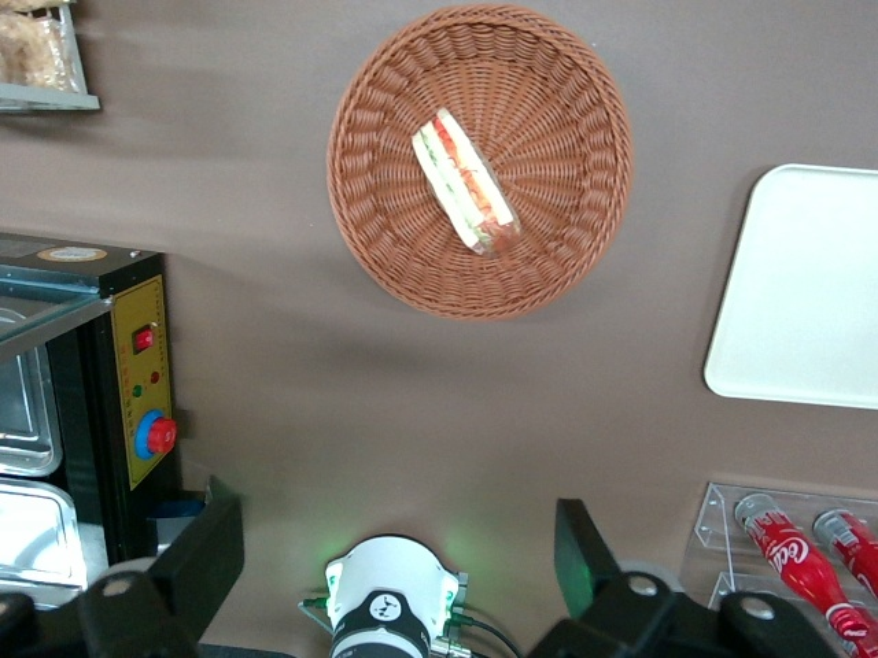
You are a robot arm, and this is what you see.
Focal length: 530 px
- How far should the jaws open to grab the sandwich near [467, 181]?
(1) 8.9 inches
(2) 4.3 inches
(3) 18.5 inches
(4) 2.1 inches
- (4) 2.1 inches
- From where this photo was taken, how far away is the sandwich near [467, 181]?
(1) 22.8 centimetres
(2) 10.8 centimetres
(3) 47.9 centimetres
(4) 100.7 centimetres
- (3) 47.9 centimetres
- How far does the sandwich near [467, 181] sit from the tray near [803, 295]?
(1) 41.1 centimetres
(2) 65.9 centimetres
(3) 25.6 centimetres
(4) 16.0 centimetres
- (1) 41.1 centimetres
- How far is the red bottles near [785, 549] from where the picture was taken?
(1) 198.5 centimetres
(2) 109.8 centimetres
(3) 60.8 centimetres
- (3) 60.8 centimetres
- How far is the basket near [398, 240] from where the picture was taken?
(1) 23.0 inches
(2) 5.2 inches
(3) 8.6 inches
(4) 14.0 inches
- (1) 23.0 inches
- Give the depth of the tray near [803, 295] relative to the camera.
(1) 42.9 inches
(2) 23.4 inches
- (2) 23.4 inches
